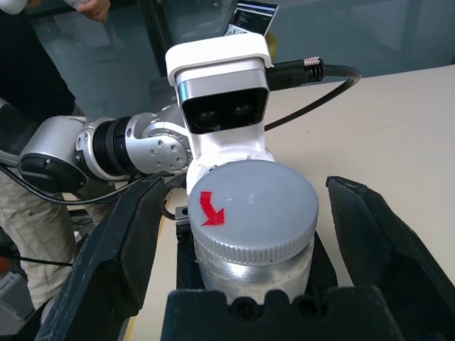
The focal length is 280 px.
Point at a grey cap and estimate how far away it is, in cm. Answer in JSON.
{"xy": [253, 207], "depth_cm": 10.2}
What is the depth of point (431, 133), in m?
0.44
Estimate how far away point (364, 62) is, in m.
1.18
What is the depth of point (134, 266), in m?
0.09
